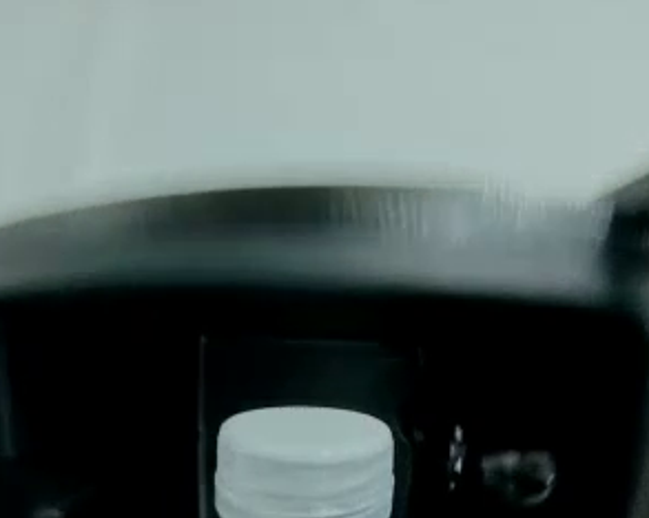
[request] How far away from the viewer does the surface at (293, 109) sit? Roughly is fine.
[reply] Approximately 52 cm
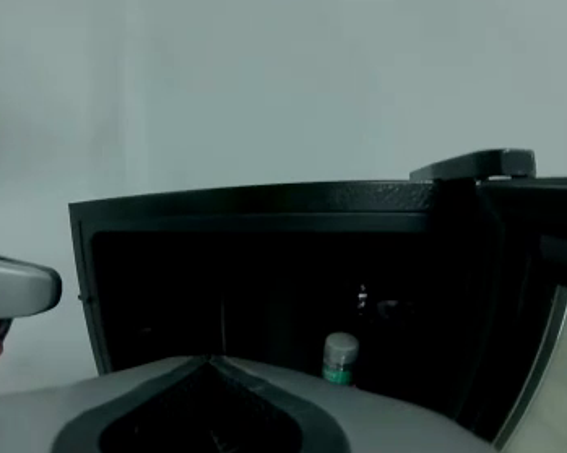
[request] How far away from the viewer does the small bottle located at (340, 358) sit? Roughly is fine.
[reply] Approximately 27 cm
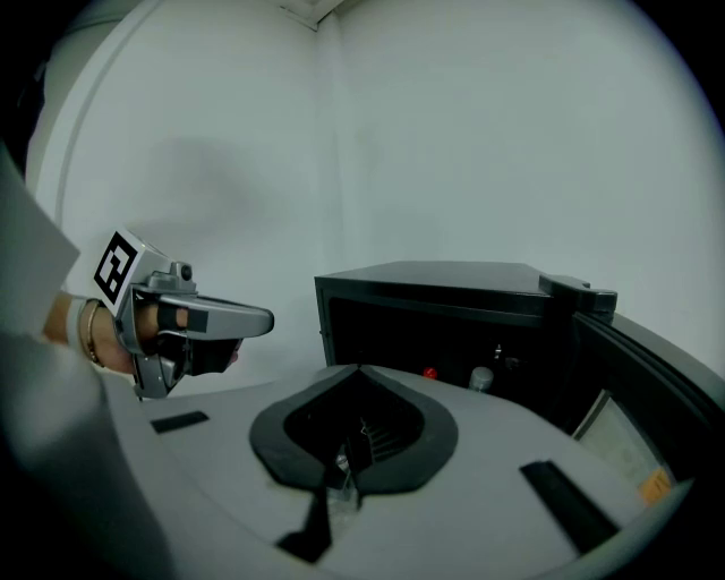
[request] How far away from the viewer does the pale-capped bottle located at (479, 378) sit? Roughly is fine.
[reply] Approximately 24 cm
